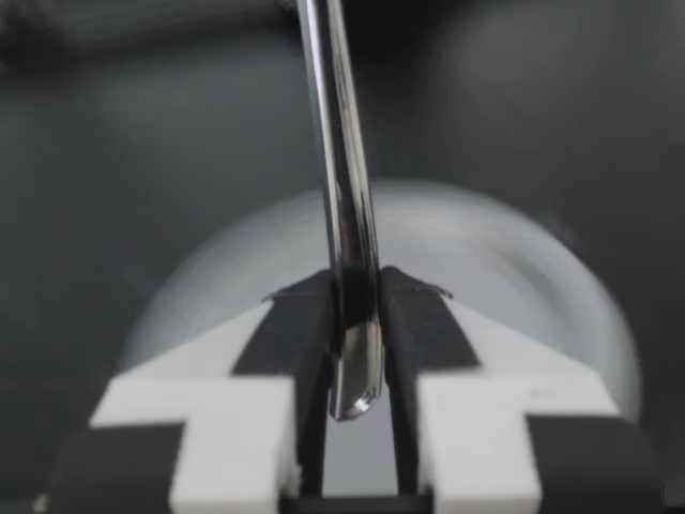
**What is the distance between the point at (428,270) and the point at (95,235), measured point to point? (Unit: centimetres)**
~23.3 centimetres

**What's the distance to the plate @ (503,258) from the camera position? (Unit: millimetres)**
It's about 386 millimetres away.

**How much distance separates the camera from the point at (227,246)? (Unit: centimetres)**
The camera is 44.2 centimetres from the point at (227,246).

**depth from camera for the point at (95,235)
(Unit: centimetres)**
I'd say 46.7 centimetres.

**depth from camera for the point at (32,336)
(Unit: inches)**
The depth is 16.5 inches.

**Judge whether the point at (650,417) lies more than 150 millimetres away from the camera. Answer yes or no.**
Yes.

